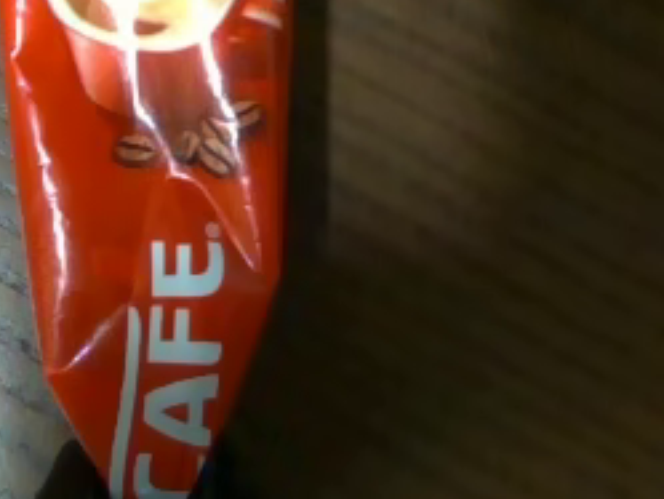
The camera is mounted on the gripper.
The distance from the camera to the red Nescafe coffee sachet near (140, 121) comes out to 8 centimetres.
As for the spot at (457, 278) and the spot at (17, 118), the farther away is the spot at (457, 278).
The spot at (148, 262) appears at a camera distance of 8 centimetres.
